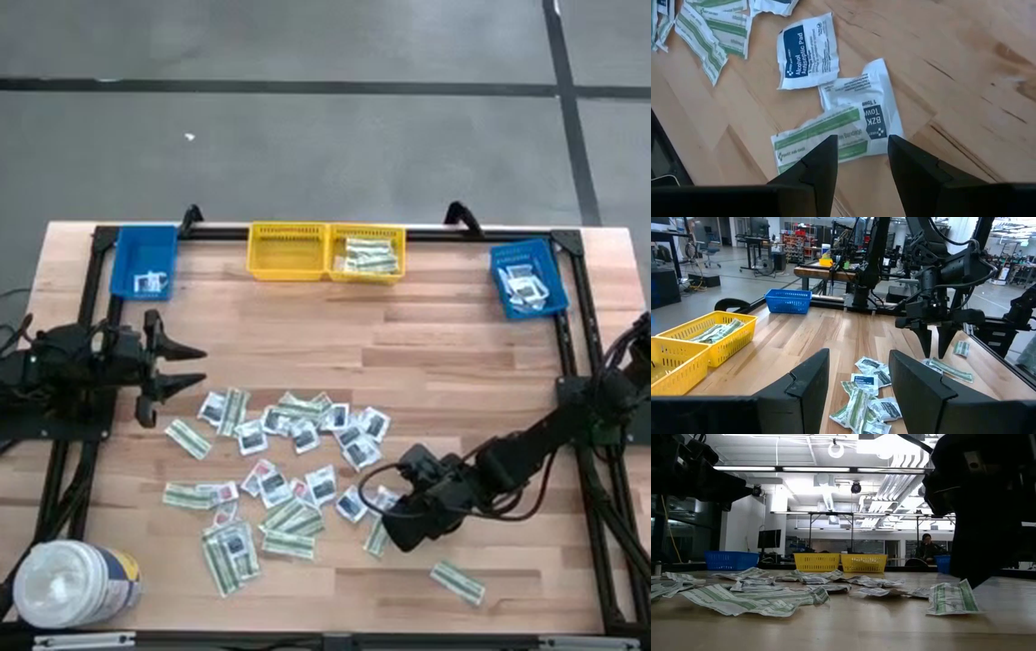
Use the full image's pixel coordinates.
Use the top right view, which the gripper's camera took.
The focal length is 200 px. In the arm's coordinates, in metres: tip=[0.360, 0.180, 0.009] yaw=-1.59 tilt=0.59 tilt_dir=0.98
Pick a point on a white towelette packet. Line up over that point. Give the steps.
White towelette packet: pixel (863, 103)
Spot straight below the gripper: (873, 137)
Error right in the picture ≈ -0.007 m
Error up in the picture ≈ 0.021 m
Picture right, in the arm's axes = (cos(yaw), sin(yaw)) = (cos(-1.59), sin(-1.59)) = (-0.019, -1.000)
Picture up, in the arm's axes = (-sin(yaw), cos(yaw)) = (1.000, -0.019)
Move = error right · picture right + error up · picture up = -0.007 · (-0.019, -1.000) + 0.021 · (1.000, -0.019) = (0.021, 0.007) m
Target = tip + move = (0.360, 0.180) + (0.021, 0.007) = (0.381, 0.187) m
Distance to move = √(0.021² + 0.007²) = 0.022 m
Lined up before moving (within 0.02 m)? 0.022 ≥ 0.02, so no
